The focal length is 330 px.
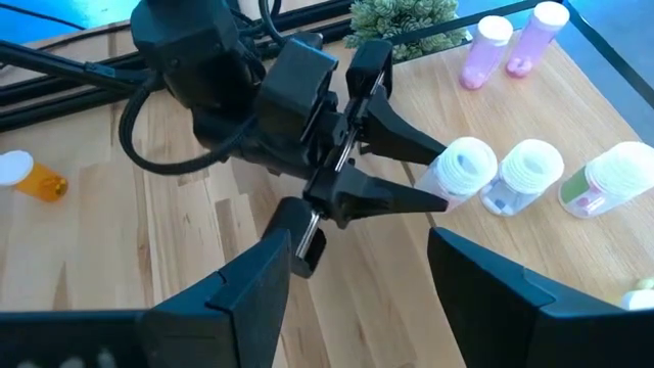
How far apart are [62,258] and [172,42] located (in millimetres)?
363

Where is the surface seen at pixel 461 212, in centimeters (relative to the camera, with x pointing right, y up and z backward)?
(10.0, -2.1, -25.8)

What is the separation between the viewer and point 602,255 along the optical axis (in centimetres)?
23.9

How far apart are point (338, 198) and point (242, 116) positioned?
10.2 cm

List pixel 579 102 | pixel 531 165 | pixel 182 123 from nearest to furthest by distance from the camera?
pixel 531 165 → pixel 579 102 → pixel 182 123

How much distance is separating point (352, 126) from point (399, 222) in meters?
0.200

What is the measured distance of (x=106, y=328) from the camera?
35 mm

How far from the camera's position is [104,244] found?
0.412m

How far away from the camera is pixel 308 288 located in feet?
1.247

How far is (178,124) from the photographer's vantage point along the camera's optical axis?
19.08 inches

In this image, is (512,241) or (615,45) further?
(615,45)

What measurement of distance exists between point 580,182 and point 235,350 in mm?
261

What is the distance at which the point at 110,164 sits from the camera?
18.15 inches

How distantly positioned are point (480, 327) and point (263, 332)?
5.0cm

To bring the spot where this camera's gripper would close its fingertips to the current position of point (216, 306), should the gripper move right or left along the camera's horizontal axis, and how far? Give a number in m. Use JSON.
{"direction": "left", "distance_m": 0.032}

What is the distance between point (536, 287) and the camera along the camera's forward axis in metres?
0.066

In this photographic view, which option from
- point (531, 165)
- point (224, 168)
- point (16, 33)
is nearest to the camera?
point (531, 165)

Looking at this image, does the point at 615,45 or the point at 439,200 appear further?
the point at 615,45

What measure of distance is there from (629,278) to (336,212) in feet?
0.697

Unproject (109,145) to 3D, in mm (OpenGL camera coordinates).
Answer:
(-323, 57, -474)

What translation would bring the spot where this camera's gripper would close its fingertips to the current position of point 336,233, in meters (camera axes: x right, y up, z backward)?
(-0.007, -0.041, -0.296)

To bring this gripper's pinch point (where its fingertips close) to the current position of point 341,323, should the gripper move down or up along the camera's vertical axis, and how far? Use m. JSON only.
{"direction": "down", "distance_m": 0.133}

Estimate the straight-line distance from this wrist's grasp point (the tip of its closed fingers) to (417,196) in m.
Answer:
0.126

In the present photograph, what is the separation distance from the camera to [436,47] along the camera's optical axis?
0.374 m

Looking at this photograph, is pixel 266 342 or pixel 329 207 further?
pixel 329 207

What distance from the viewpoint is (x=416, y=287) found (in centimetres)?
37.5

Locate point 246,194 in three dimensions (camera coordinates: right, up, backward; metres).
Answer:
(-0.113, -0.013, -0.433)
